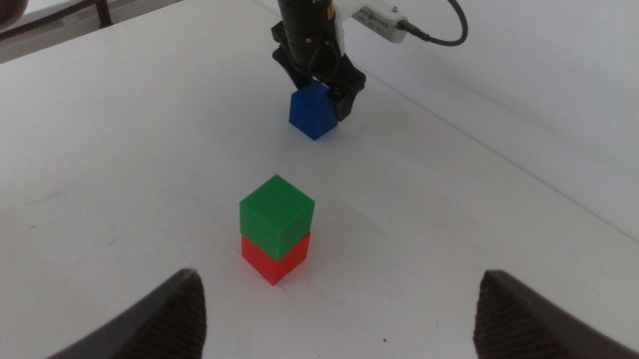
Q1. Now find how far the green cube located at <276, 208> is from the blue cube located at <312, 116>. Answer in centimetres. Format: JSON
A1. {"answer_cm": 21.2}

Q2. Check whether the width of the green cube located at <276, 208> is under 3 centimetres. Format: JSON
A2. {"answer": false}

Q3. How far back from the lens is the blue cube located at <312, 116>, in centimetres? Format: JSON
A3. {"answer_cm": 59.2}

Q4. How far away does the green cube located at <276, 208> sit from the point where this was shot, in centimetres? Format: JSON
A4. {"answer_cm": 41.4}

